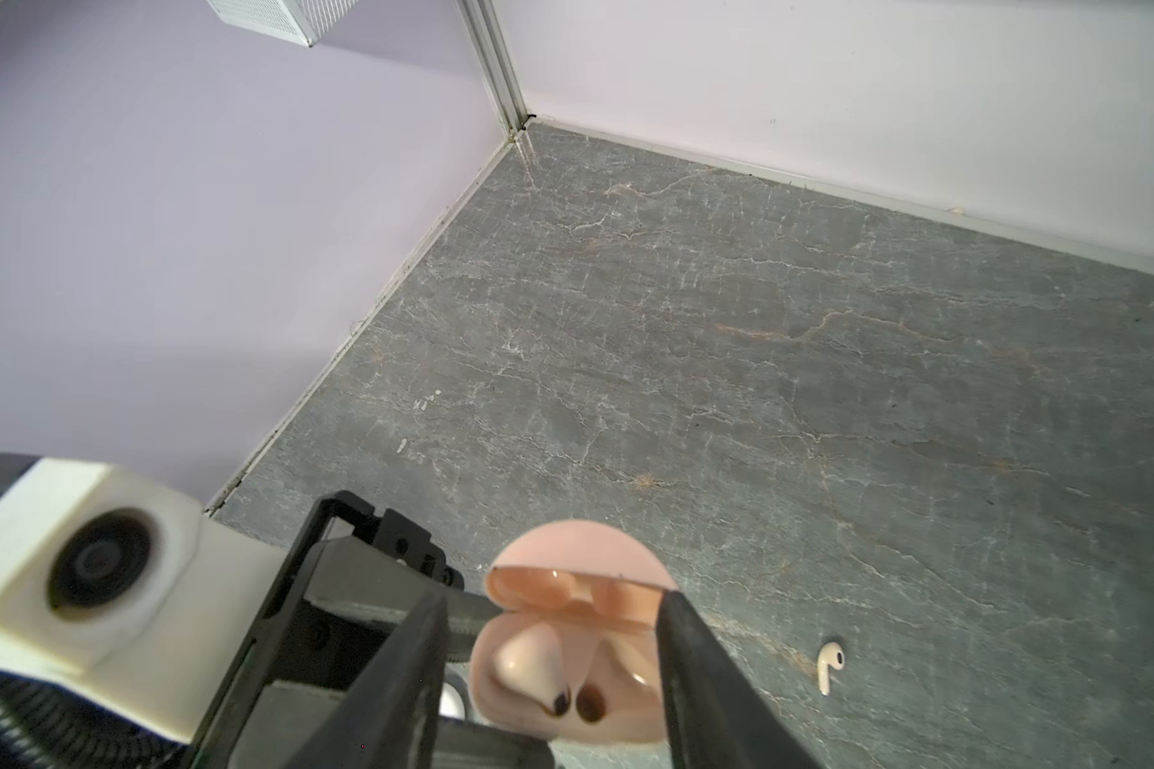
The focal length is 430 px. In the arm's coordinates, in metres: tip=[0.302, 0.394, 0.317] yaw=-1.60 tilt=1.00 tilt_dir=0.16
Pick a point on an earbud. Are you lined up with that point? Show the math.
Earbud: pixel (529, 668)
Spot straight below the gripper: (556, 620)
Error right in the image ≈ -0.005 m
Error up in the image ≈ -0.008 m
Image right, in the arm's axes = (cos(yaw), sin(yaw)) = (cos(-1.60), sin(-1.60)) = (-0.029, -1.000)
Image up, in the arm's axes = (-sin(yaw), cos(yaw)) = (1.000, -0.029)
Move = error right × image right + error up × image up = -0.005 × (-0.029, -1.000) + (-0.008) × (1.000, -0.029) = (-0.008, 0.005) m
New position = tip + move = (0.302, 0.394) + (-0.008, 0.005) = (0.294, 0.399) m
Distance to move = √((-0.008)² + 0.005²) = 0.009 m
Lined up (within 0.02 m)? 0.009 < 0.02, so yes
